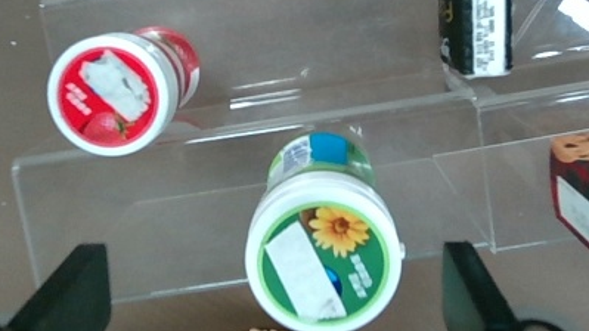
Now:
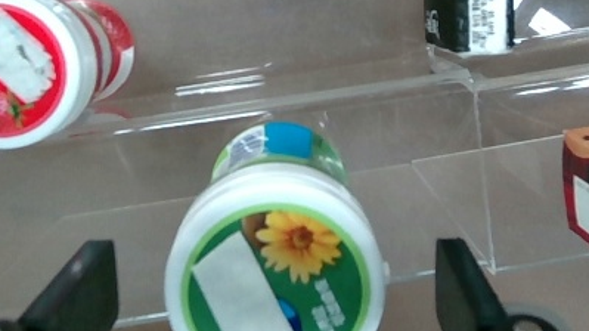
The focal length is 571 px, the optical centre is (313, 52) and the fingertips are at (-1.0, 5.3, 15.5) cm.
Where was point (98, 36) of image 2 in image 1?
[175, 63]
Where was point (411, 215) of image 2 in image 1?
[426, 204]
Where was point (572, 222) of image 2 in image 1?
[556, 212]
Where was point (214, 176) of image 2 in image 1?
[272, 176]
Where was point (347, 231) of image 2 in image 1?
[373, 221]
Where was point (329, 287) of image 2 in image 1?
[361, 260]
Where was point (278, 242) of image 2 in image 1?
[324, 228]
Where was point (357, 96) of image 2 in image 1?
[383, 111]
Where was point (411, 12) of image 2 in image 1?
[428, 34]
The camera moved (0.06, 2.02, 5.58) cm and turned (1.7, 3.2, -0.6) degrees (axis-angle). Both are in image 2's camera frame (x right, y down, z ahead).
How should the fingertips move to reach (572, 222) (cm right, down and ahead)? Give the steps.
Same point in image 1: (556, 212)
Lens distortion: small
Without the rotation = (556, 212) rotated by (-1.7, -3.2, 0.6) degrees = (519, 229)
Shift in x = 519 − 572 = -53 px
Pixels from centre = 519 − 313 = 206 px
Depth = (focal length × move right − pixels from centre × move ahead) / shift = (571 × 0.06 − 206 × 5.58) / (-53) = (34.26 − 1149.48) / (-53) = -1115.22 / (-53) = 21.0 cm
Right of the camera = (x − centre x) × depth / focal length = (572 − 313) × 21.0 / 571 = 9.5 cm
Down from the camera = (y − centre y) × depth / focal length = (222 − 52) × 21.0 / 571 = 6.3 cm
Offset = (right, down, depth) − fingertips = (9.5, 6.3, 21.0) − (-1.0, 5.3, 15.5) = (10.5, 1.0, 5.5) cm
Would closing now pinch that exact spot? no
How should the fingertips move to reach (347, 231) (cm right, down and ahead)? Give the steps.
Same point in image 1: (373, 221)
Lens distortion: small
Without the rotation = (373, 221) rotated by (-1.7, -3.2, 0.6) degrees = (339, 239)
Shift in x = 339 − 347 = -8 px, too small to triangulate
Estimated depth ≈ 13.5 cm
Right of the camera = (x − centre x) × depth / focal length = (347 − 313) × 13.5 / 571 = 0.8 cm
Down from the camera = (y − centre y) × depth / focal length = (231 − 52) × 13.5 / 571 = 4.2 cm
Offset = (right, down, depth) − fingertips = (0.8, 4.2, 13.5) − (-1.0, 5.3, 15.5) = (1.8, -1.1, -2.0) cm
Would closing now pinch that exact spot? maybe
